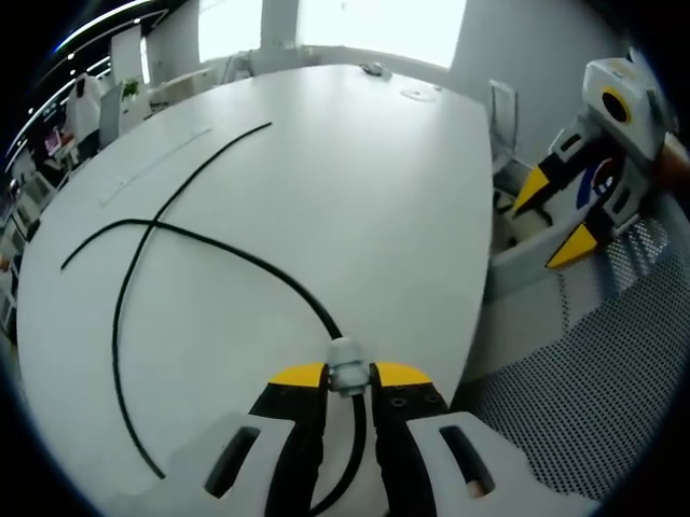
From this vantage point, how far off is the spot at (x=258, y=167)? The spot at (x=258, y=167) appears at a camera distance of 291 mm.
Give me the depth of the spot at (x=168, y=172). The depth at the spot at (x=168, y=172) is 275 mm.
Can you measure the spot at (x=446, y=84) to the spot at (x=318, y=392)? Between the spot at (x=446, y=84) and the spot at (x=318, y=392), the distance is 2314 mm.
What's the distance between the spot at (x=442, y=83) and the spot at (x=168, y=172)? The estimated distance from the spot at (x=168, y=172) to the spot at (x=442, y=83) is 2195 mm.
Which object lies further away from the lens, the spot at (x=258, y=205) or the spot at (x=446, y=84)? Of the spot at (x=258, y=205) and the spot at (x=446, y=84), the one sitting further away is the spot at (x=446, y=84).
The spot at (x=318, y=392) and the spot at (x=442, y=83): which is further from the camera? Measured from the camera, the farther of the spot at (x=318, y=392) and the spot at (x=442, y=83) is the spot at (x=442, y=83).
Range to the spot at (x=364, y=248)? Measured from the camera, the spot at (x=364, y=248) is 225 mm away.
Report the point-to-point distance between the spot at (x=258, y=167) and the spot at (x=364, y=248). The distance from the spot at (x=258, y=167) to the spot at (x=364, y=248) is 205 mm.
